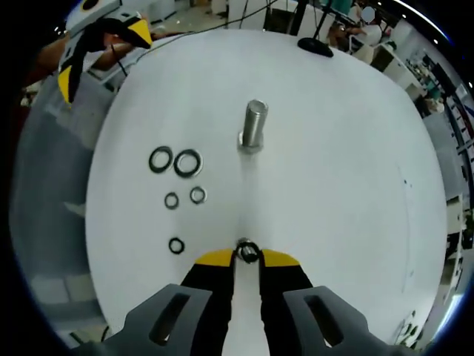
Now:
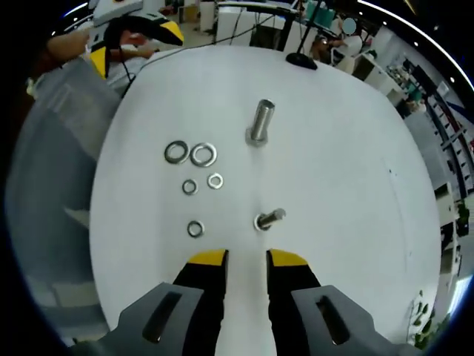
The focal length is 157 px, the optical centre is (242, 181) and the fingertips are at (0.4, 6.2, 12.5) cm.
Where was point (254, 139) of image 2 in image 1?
[246, 146]
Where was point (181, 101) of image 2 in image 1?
[171, 99]
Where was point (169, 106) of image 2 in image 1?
[158, 104]
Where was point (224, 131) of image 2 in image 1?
[214, 134]
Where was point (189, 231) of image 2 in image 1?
[171, 245]
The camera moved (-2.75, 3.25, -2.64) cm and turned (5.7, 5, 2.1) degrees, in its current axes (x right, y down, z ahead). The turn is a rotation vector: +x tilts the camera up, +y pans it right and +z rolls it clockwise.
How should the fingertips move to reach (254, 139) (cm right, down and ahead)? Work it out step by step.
In image 1: (246, 146)
Lens distortion: small
With the camera's turn undone = (246, 146) rotated by (-5.7, -5, -2.1) degrees = (231, 162)
Parallax in x = 231 - 254 = -23 px
Pixels from centre = 231 - 242 = -11 px
Depth = (focal length · move right - pixels from centre · move ahead) / parallax = (157 · (-2.75) - (-11) · (-2.64)) / (-23) = (-431.75 - 29.04) / (-23) = -460.79 / (-23) = 20.0 cm
Right of the camera = (x - centre x) · depth / focal length = (254 - 242) · 20.0 / 157 = 1.5 cm
Down from the camera = (y - centre y) · depth / focal length = (139 - 181) · 20.0 / 157 = -5.4 cm
From the fingertips = (right, down, depth) - fingertips = (1.5, -5.4, 20.0) - (0.4, 6.2, 12.5) = (1.1, -11.6, 7.5) cm
Between the fingers? no
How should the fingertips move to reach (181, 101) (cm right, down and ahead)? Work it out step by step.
In image 1: (171, 99)
Lens distortion: too large to triangulate
Depth ≈ 22.8 cm
Right of the camera ≈ -10.4 cm
Down from the camera ≈ -13.4 cm
From the fingertips = (right, down, depth) - fingertips = (-10.4, -13.4, 22.8) - (0.4, 6.2, 12.5) = (-10.8, -19.6, 10.3) cm
Between the fingers? no
